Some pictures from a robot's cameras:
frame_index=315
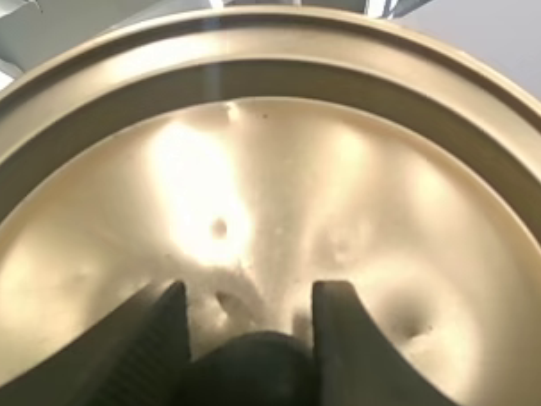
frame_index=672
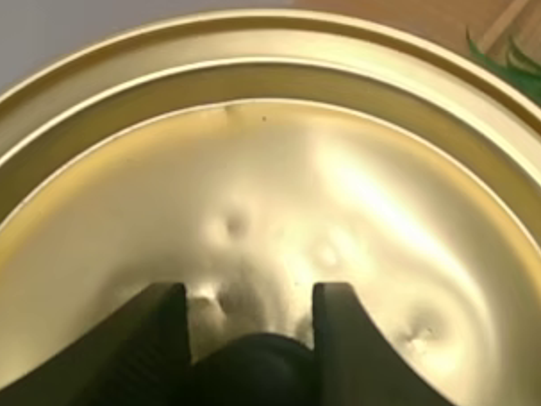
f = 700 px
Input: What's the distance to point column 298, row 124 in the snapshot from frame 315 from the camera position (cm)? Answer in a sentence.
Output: From where the picture was taken, point column 298, row 124 in the snapshot from frame 315 is about 15.1 cm away.
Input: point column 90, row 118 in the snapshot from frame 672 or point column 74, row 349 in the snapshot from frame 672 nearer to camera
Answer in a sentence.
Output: Comparing how far point column 90, row 118 in the snapshot from frame 672 and point column 74, row 349 in the snapshot from frame 672 are from the camera, the nearer is point column 74, row 349 in the snapshot from frame 672.
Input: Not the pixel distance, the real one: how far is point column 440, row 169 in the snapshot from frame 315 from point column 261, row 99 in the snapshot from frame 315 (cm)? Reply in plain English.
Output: Straight-line distance, point column 440, row 169 in the snapshot from frame 315 to point column 261, row 99 in the snapshot from frame 315: 4.2 cm.
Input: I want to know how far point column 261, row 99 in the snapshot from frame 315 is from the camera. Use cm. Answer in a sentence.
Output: The range from the camera to point column 261, row 99 in the snapshot from frame 315 is 15.4 cm.
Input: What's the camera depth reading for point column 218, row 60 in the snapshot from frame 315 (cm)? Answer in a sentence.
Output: The distance from the camera to point column 218, row 60 in the snapshot from frame 315 comes out to 15.0 cm.
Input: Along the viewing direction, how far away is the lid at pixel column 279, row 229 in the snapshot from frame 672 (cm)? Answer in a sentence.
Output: Relative to the camera, the lid at pixel column 279, row 229 in the snapshot from frame 672 sits at a depth of 14.8 cm.
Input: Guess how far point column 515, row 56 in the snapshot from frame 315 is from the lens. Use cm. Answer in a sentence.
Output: The camera sees point column 515, row 56 in the snapshot from frame 315 at a depth of 41.4 cm.
